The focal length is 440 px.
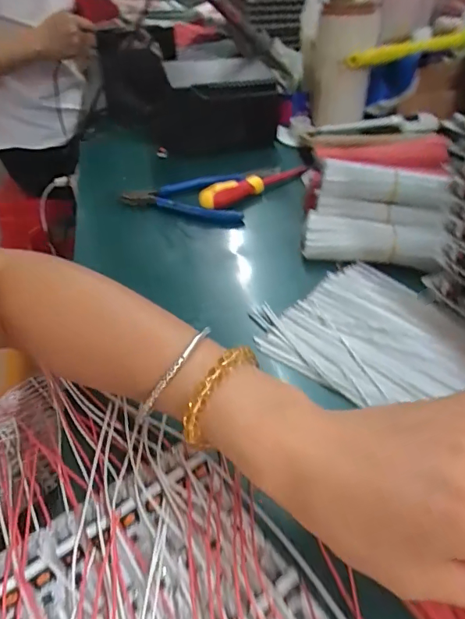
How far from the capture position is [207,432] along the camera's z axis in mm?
199

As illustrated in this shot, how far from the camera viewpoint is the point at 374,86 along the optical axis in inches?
21.68

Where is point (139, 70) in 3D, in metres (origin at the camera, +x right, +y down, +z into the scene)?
(-0.140, -0.359, 0.657)

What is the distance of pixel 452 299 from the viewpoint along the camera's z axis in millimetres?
354

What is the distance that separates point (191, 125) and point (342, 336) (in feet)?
1.184

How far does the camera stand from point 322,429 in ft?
0.623

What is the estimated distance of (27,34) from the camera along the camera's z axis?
93.1 cm

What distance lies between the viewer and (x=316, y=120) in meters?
0.614

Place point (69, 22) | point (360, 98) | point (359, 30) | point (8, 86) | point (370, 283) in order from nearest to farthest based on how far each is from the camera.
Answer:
point (370, 283) < point (359, 30) < point (360, 98) < point (69, 22) < point (8, 86)

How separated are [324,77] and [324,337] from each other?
1.297 feet

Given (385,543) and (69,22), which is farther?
(69,22)

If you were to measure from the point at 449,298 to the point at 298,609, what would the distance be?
25.6 centimetres

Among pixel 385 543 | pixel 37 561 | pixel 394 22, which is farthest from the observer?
pixel 394 22

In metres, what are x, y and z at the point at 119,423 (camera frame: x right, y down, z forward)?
(-0.072, 0.073, 0.277)

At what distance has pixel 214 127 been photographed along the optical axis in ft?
1.816

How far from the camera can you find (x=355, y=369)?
0.308 metres

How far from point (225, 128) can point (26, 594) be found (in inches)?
20.37

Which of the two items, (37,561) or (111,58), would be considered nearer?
(37,561)

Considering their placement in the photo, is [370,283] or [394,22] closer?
[370,283]

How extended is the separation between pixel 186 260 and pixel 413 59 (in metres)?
0.367

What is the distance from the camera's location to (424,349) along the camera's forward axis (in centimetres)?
31.1

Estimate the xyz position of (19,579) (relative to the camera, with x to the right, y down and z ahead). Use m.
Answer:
(-0.099, 0.125, 0.202)

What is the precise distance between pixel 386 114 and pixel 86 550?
0.576 metres
